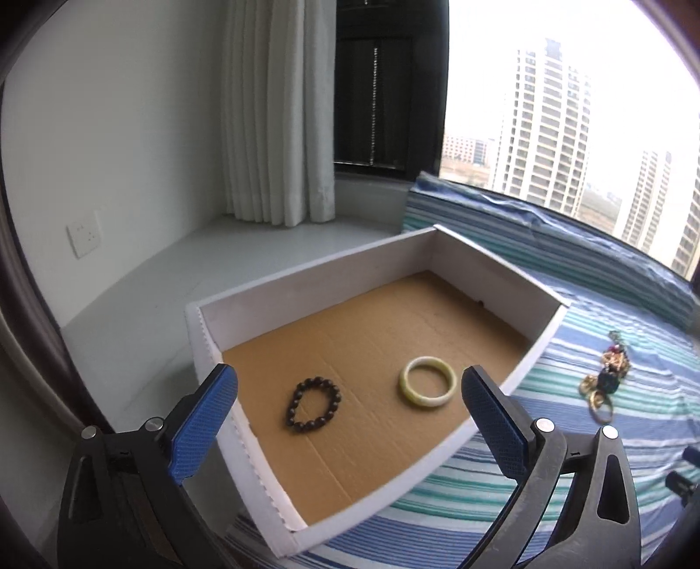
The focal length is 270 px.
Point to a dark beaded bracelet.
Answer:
(313,404)

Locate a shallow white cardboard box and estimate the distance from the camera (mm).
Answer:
(306, 282), 406 mm

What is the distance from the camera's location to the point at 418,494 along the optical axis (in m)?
0.222

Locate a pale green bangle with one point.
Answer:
(428, 382)

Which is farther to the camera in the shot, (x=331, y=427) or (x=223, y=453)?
(x=331, y=427)

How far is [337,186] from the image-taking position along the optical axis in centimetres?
76.4

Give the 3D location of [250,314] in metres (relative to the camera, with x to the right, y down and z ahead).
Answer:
(-0.141, 0.037, 0.375)

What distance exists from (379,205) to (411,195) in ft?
0.331

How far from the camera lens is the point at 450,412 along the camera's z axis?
11.99 inches

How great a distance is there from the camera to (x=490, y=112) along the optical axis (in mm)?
595

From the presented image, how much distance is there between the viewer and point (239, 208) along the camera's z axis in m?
0.777

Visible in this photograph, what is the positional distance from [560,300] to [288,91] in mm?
733

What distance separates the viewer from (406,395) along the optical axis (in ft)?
1.053

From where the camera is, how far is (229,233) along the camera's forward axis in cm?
72.2

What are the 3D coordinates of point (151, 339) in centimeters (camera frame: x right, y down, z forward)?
(-35.5, 9.0, 38.9)

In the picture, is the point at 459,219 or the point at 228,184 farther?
the point at 228,184

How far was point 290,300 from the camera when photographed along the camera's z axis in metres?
0.406

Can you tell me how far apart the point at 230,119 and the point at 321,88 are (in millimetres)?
279

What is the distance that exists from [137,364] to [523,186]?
42.04 inches

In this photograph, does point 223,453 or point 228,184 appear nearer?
point 223,453
